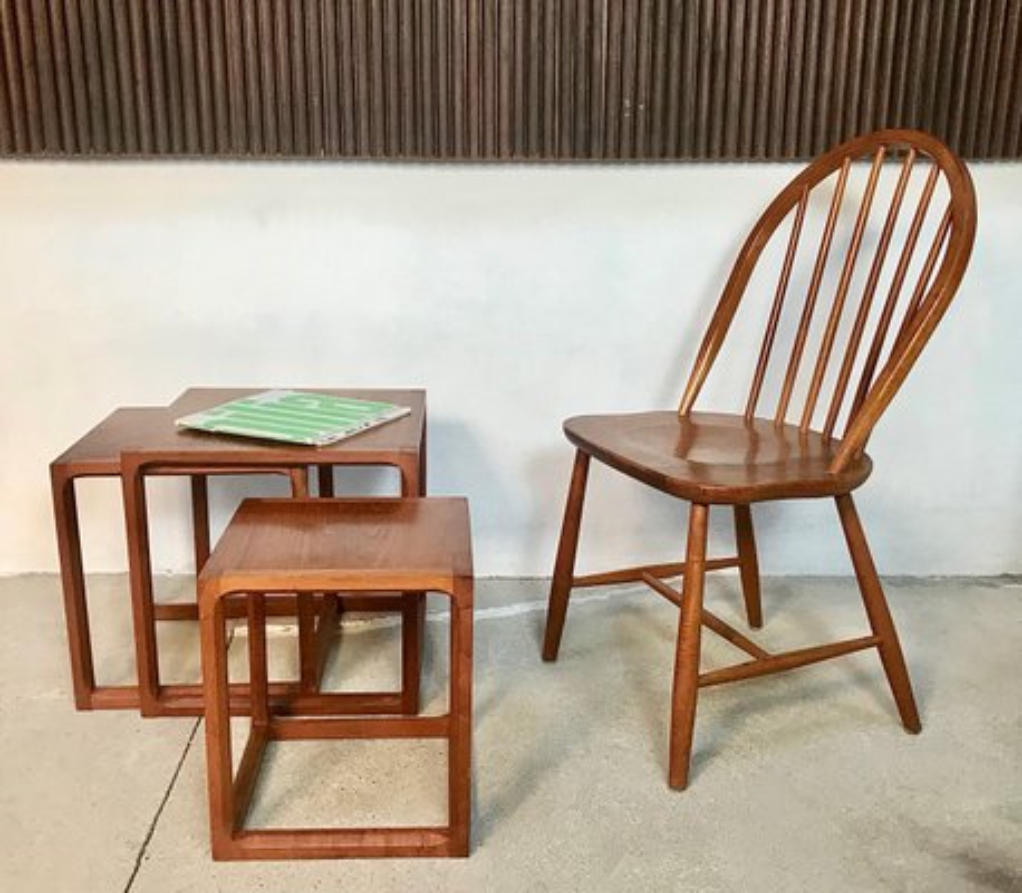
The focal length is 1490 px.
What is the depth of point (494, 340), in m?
2.323
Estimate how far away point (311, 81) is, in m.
2.175
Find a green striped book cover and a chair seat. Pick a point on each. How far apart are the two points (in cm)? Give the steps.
Green striped book cover: at (293, 416), depth ≈ 194.0 cm
Chair seat: at (717, 456), depth ≈ 186.5 cm
Difference in the image plane ≈ 54.3 cm
Depth difference = 194.0 - 186.5 = 7.5 cm
Total distance = sqrt(difference in the image plane^2 + depth difference^2) = sqrt(54.3^2 + 7.5^2) = 54.8 cm
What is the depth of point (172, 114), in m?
2.181
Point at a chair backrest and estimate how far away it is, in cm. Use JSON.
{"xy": [849, 282], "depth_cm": 204.7}
